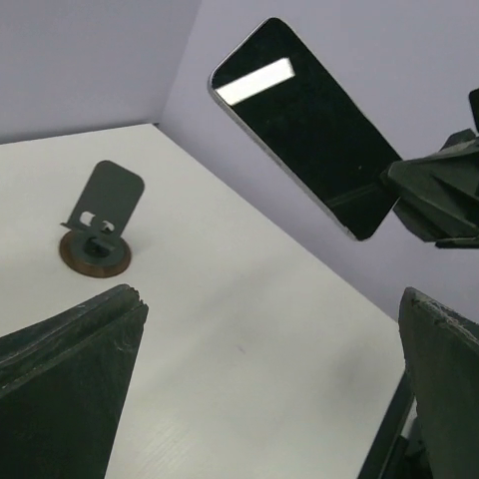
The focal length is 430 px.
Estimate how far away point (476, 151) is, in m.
0.309
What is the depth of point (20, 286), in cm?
50.1
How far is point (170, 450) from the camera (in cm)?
44.3
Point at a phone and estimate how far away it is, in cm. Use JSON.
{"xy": [277, 92], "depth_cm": 26.0}
